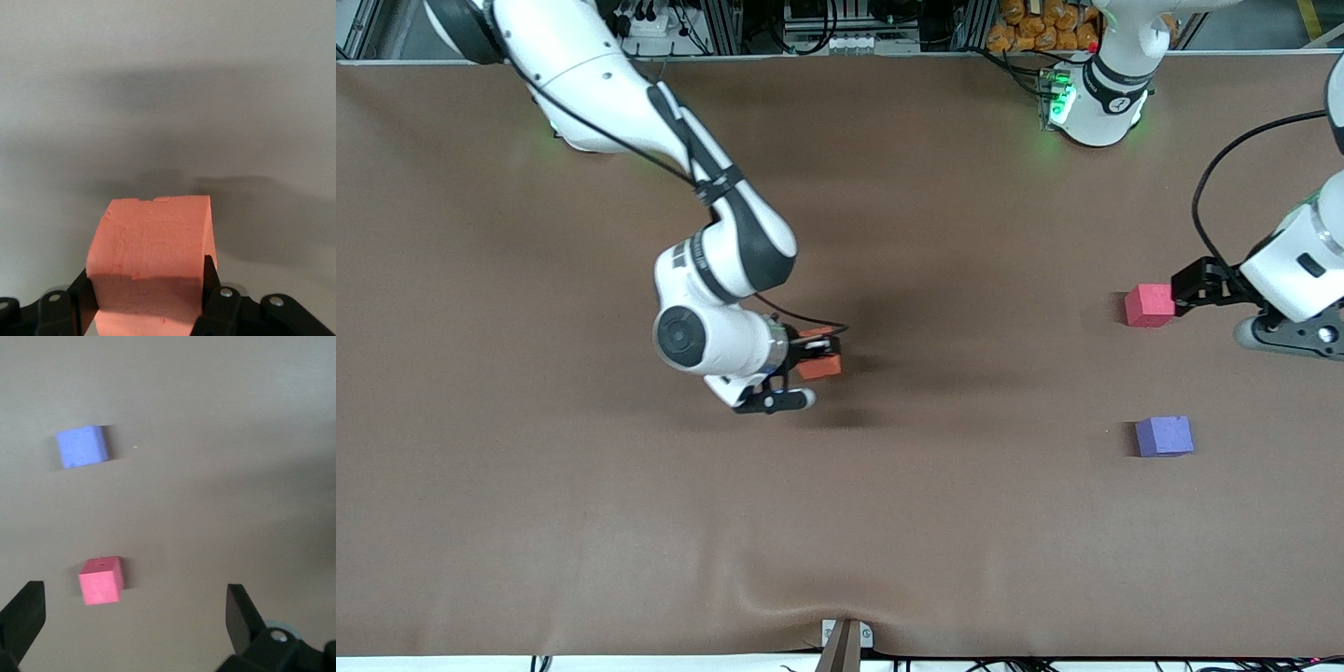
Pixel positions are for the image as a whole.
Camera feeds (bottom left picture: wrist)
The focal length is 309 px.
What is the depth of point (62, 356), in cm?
51.5
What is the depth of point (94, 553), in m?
0.580
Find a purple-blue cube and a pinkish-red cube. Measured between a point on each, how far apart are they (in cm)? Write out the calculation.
Purple-blue cube: at (82, 446), depth ≈ 48.3 cm
Pinkish-red cube: at (101, 581), depth ≈ 52.8 cm
Difference in the image plane ≈ 22.6 cm
Depth difference = 52.8 - 48.3 = 4.5 cm
Distance = sqrt(difference in the image plane^2 + depth difference^2) = sqrt(22.6^2 + 4.5^2) = 23.0 cm
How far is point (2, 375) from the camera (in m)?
0.523
